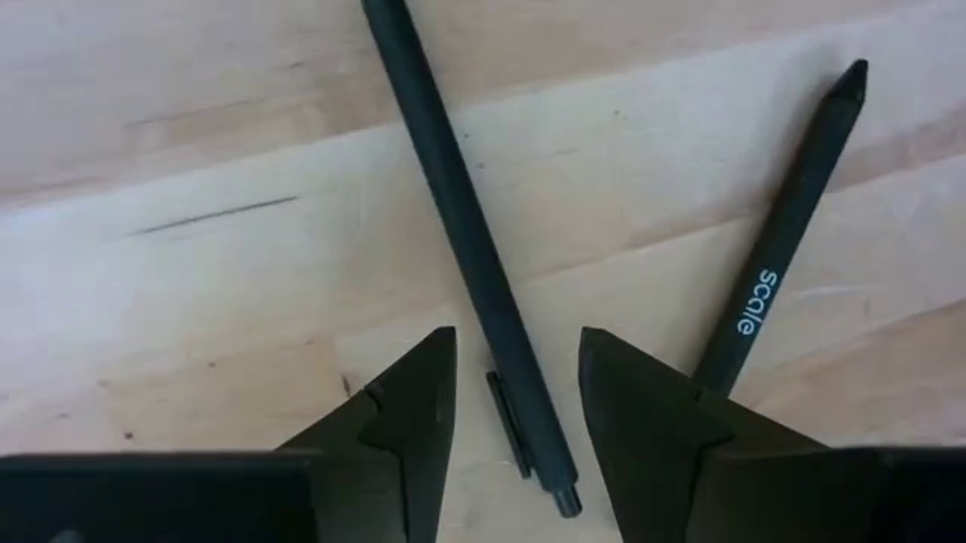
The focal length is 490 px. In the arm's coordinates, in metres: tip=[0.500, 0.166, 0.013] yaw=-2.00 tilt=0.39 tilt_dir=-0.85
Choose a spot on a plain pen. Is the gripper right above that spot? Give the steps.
Plain pen: at (462, 248)
Spot straight below the gripper: (519, 345)
Gap right in the image ≈ -0.013 m
Gap up in the image ≈ 0.023 m
Image right, in the arm's axes = (cos(yaw), sin(yaw)) = (cos(-2.00), sin(-2.00)) = (-0.416, -0.909)
Image up, in the arm's axes = (-sin(yaw), cos(yaw)) = (0.909, -0.416)
Move = gap right × image right + gap up × image up = -0.013 × (-0.416, -0.909) + 0.023 × (0.909, -0.416) = (0.026, 0.002) m
Goal = tip + move = (0.500, 0.166) + (0.026, 0.002) = (0.526, 0.168) m
Distance to move = √(0.026² + 0.002²) = 0.026 m
Lined up (within 0.02 m)? 0.026 ≥ 0.02, so no
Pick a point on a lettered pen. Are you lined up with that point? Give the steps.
Lettered pen: at (778, 260)
Spot straight below the gripper: (519, 345)
Gap right in the image ≈ 0.072 m
Gap up in the image ≈ 0.021 m
Image right, in the arm's axes = (cos(yaw), sin(yaw)) = (cos(-2.00), sin(-2.00)) = (-0.416, -0.909)
Image up, in the arm's axes = (-sin(yaw), cos(yaw)) = (0.909, -0.416)
Move = gap right × image right + gap up × image up = 0.072 × (-0.416, -0.909) + 0.021 × (0.909, -0.416) = (-0.011, -0.074) m
Goal = tip + move = (0.500, 0.166) + (-0.011, -0.074) = (0.489, 0.092) m
Distance to move = √((-0.011)² + (-0.074)²) = 0.075 m
Lined up (within 0.02 m)? 0.075 ≥ 0.02, so no
